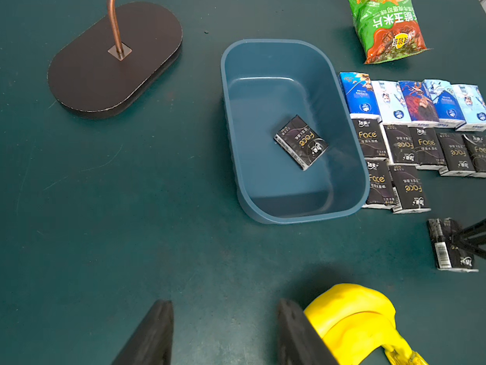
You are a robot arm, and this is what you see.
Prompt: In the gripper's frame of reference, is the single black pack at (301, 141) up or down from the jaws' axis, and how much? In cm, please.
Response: 4.5 centimeters down.

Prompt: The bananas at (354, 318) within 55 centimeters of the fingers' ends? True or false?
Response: True.

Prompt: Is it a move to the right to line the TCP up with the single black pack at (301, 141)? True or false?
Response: True.

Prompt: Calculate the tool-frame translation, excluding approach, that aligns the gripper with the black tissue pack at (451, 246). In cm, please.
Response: 29.7 centimeters to the right / 15.3 centimeters down.

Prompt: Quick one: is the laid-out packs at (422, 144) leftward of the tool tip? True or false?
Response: False.

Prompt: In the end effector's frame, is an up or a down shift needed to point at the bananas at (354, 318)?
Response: Down.

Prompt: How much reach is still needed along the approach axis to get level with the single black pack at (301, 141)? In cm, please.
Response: Roughly 28.1 centimeters.

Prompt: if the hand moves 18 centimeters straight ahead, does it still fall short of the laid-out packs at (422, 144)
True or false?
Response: True.

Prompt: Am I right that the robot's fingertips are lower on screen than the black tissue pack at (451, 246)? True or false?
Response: True.

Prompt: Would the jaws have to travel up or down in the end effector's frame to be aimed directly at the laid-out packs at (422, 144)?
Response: Down.

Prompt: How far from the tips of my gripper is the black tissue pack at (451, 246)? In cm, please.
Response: Roughly 39.1 centimeters.

